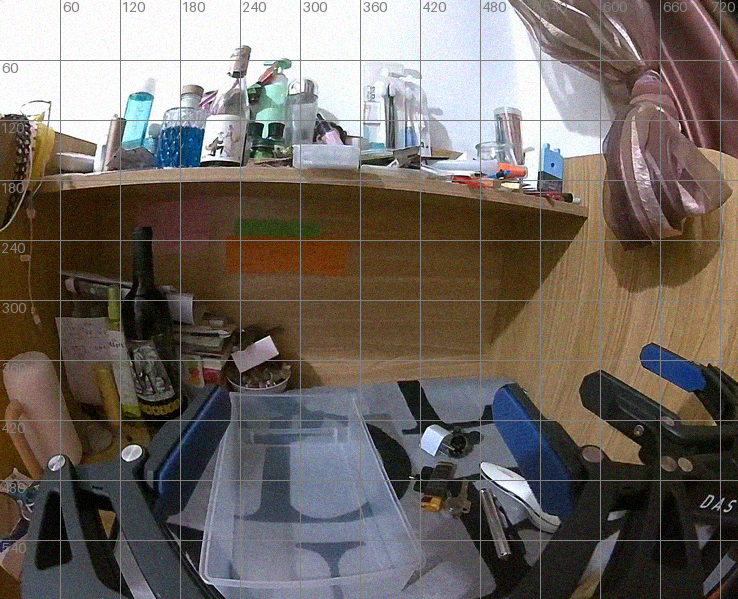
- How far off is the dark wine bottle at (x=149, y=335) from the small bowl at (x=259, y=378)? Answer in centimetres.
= 19
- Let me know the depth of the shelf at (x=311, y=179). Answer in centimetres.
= 29
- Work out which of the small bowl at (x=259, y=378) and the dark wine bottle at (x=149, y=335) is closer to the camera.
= dark wine bottle
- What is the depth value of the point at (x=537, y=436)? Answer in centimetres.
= 8
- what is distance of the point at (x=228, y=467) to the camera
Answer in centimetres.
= 27
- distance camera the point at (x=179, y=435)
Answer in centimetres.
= 7
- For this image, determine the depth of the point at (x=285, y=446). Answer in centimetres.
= 38
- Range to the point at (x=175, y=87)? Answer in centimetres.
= 40
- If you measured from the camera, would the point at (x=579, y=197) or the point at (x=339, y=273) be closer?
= point at (x=579, y=197)
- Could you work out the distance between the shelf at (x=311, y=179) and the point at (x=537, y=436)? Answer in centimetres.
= 29
